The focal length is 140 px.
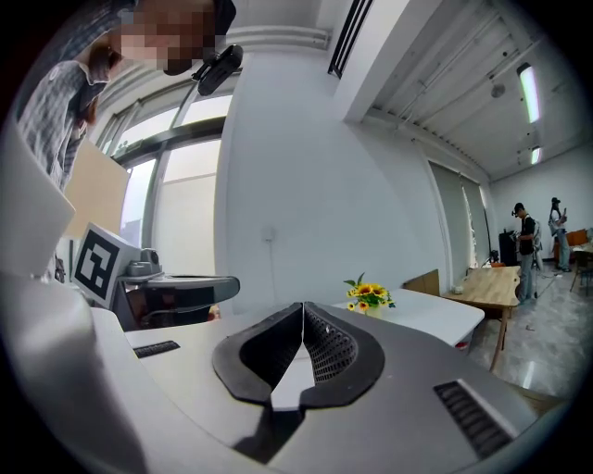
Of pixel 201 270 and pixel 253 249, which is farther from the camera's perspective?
pixel 201 270

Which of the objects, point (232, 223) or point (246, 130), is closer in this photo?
point (232, 223)

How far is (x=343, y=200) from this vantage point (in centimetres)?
104.1

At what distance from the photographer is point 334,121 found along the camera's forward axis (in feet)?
3.818

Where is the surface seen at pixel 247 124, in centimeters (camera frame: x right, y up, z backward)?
(-48.4, 101.4, -101.9)

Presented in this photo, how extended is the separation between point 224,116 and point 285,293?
2009 millimetres

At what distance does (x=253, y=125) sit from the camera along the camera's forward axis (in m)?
1.025

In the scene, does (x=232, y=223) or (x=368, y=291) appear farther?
(x=232, y=223)

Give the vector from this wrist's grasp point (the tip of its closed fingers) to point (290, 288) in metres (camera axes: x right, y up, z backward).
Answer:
(-0.066, -0.291, -0.788)

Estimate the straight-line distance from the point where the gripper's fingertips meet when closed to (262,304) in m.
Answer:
0.876

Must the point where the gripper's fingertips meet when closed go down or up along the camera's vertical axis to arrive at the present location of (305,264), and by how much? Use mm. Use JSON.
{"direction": "down", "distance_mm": 134}

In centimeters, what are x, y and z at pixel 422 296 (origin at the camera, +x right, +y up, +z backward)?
(69.2, -34.3, -61.3)

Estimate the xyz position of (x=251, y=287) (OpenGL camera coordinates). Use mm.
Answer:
(-325, -332, -854)

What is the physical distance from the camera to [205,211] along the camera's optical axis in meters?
1.153

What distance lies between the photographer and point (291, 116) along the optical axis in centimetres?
109.7

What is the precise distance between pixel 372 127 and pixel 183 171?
217.7 centimetres

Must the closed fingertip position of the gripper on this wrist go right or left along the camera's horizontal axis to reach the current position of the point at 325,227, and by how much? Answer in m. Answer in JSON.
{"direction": "right", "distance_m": 0.180}

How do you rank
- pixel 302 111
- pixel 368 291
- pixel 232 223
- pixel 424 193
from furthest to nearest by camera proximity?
pixel 424 193, pixel 302 111, pixel 232 223, pixel 368 291

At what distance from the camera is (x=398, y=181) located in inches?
46.47

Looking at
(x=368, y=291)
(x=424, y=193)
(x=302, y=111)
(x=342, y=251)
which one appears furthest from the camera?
(x=424, y=193)

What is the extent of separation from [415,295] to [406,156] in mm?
1521

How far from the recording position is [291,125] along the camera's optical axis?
3.537 ft

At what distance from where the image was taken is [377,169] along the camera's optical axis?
115.0 centimetres

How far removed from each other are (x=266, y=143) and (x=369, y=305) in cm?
129.6

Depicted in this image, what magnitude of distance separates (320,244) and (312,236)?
0.078 m

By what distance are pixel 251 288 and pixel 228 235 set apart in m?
0.383

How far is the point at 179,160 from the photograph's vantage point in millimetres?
1209
